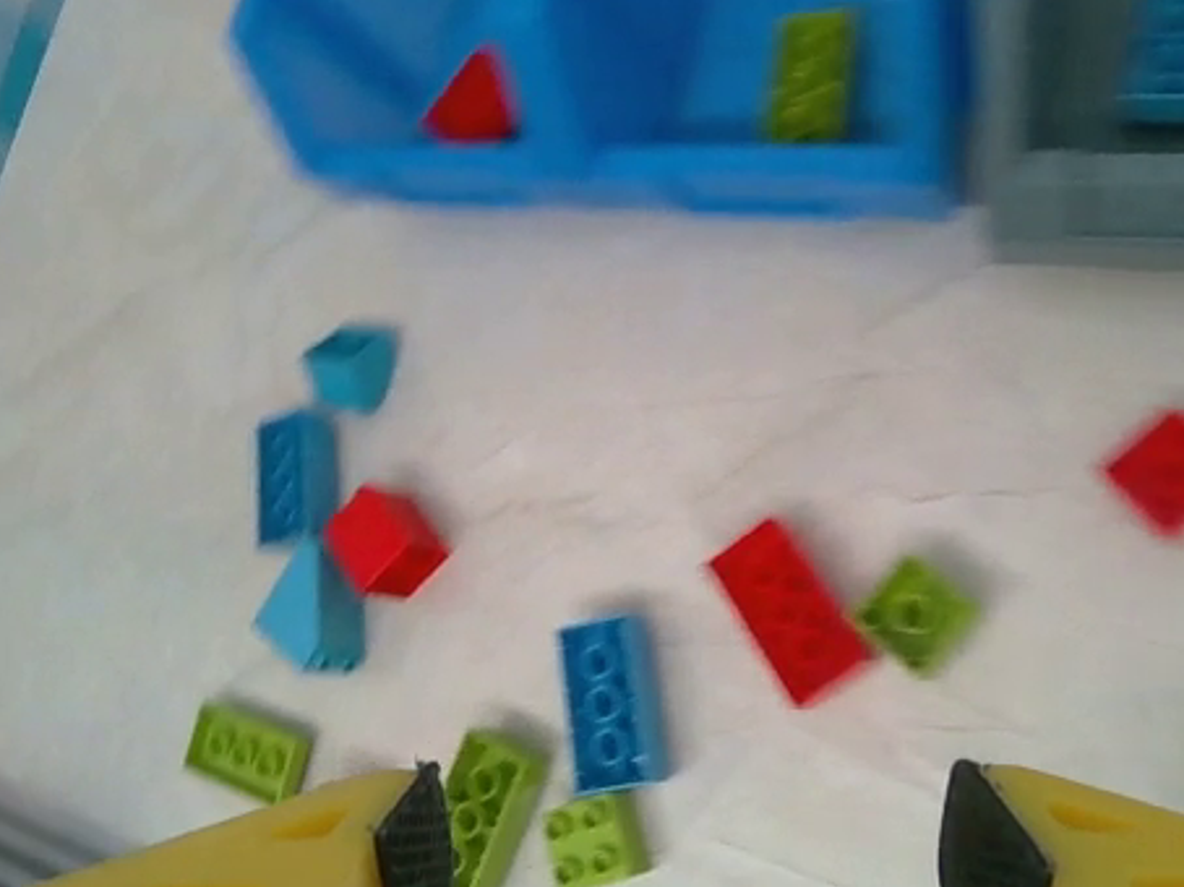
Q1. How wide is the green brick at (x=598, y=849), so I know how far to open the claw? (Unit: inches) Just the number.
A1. 1.4

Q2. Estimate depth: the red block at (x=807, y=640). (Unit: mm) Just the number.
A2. 366

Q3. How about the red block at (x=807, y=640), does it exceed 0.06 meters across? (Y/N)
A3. N

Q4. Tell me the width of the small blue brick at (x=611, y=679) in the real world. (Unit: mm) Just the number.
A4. 37

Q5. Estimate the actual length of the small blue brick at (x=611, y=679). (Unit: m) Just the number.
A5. 0.062

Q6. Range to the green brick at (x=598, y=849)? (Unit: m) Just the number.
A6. 0.377

